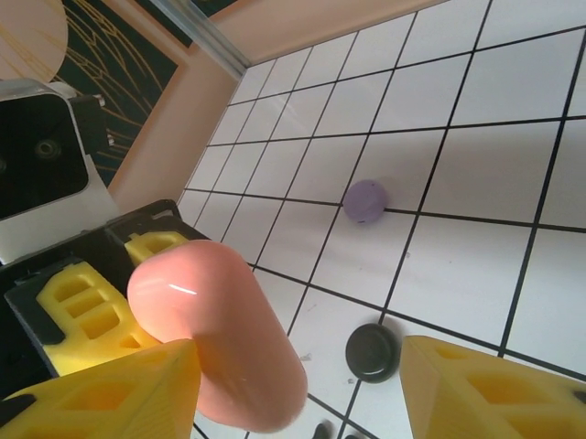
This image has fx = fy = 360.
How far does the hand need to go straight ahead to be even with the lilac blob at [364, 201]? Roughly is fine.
0.28 m more.
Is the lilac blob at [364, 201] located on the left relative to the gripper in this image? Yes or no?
no
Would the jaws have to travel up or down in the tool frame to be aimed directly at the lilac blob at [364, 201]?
It's down.
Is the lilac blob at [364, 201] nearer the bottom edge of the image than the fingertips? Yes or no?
No.
